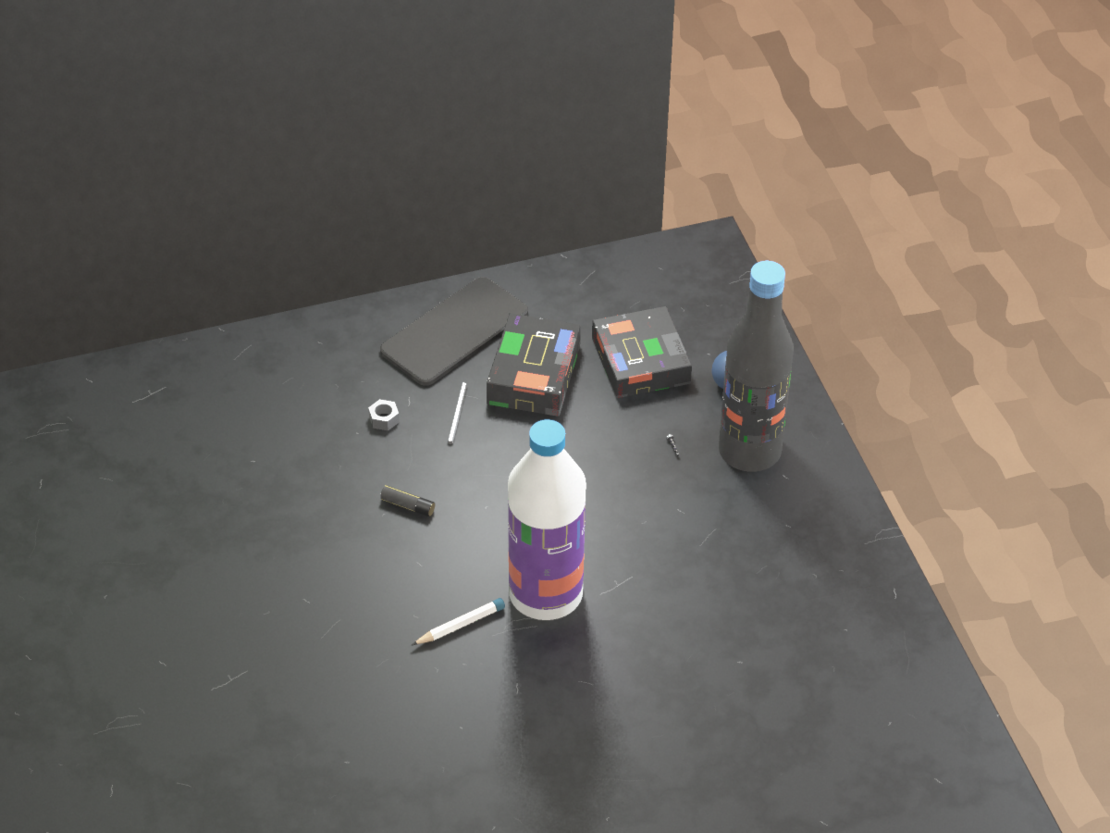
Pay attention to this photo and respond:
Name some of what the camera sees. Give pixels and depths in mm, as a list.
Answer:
- bottle (757, 376): 2196 mm
- nut (383, 409): 2333 mm

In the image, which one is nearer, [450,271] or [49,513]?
[49,513]

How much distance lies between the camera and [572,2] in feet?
8.380

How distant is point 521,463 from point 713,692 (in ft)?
0.869

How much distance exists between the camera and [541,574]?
2124 mm

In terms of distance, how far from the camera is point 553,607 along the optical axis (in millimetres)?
2159

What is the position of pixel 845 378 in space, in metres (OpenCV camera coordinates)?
(0.423, -0.056, 3.548)

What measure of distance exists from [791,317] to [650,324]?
1.275 m

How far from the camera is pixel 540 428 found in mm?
2041

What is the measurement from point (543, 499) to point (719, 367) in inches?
13.64

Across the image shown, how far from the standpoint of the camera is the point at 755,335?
217.5 centimetres

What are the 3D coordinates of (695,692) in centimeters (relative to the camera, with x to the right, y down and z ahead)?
(12.2, 24.0, 211.9)

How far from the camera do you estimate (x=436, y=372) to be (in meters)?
2.363

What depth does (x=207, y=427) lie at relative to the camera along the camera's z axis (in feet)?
7.624

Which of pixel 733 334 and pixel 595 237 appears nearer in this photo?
pixel 733 334

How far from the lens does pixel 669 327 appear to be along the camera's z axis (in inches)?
93.76

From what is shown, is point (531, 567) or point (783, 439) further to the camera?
point (783, 439)

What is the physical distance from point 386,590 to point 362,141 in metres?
0.610
